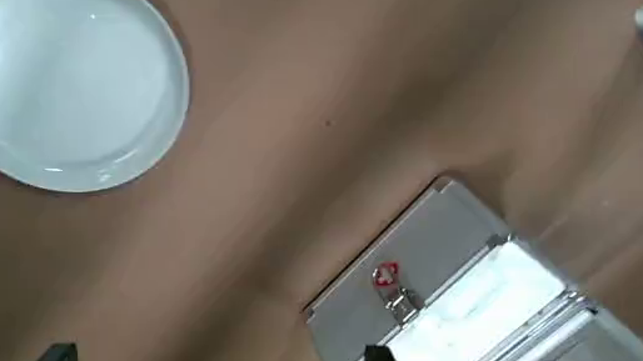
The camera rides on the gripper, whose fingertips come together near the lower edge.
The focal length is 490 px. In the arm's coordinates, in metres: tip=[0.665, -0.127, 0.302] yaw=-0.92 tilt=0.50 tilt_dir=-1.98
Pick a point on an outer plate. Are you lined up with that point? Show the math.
Outer plate: at (60, 70)
Spot straight below the gripper: (151, 72)
Error right in the picture ≈ -0.071 m
Error up in the picture ≈ 0.008 m
Picture right, in the arm's axes = (cos(yaw), sin(yaw)) = (cos(-0.92), sin(-0.92)) = (0.606, -0.796)
Picture up, in the arm's axes = (-sin(yaw), cos(yaw)) = (0.796, 0.606)
Move = error right · picture right + error up · picture up = -0.071 · (0.606, -0.796) + 0.008 · (0.796, 0.606) = (-0.037, 0.061) m
New position = tip + move = (0.665, -0.127) + (-0.037, 0.061) = (0.628, -0.066) m
Length of the move = √((-0.037)² + 0.061²) = 0.071 m
Lined up (within 0.02 m)? 0.071 ≥ 0.02, so no
